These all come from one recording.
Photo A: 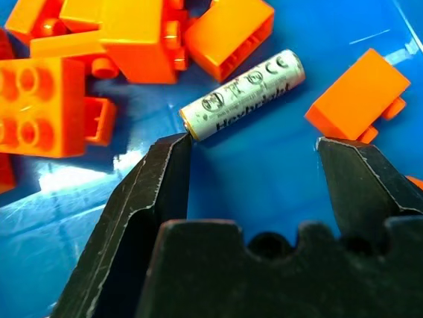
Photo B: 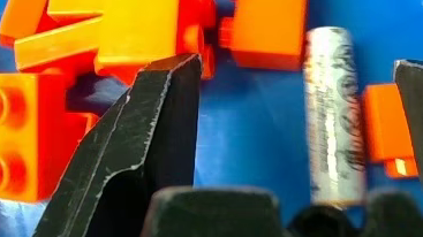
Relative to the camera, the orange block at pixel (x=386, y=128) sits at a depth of 4 in.
